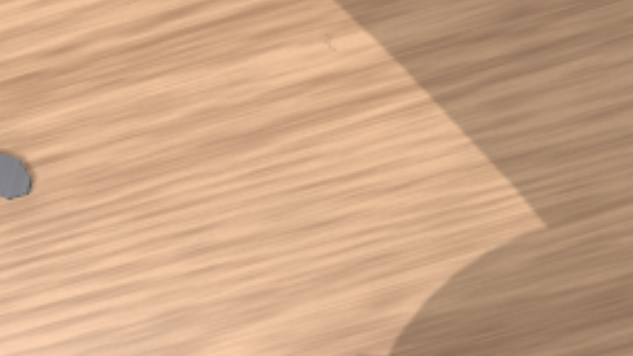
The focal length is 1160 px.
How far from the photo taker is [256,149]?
0.626 feet

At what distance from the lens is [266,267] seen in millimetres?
188

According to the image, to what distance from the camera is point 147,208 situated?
0.189 m

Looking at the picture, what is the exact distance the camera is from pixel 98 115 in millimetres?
190

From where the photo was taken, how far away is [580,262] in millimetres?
191

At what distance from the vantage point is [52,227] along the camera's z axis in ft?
0.615
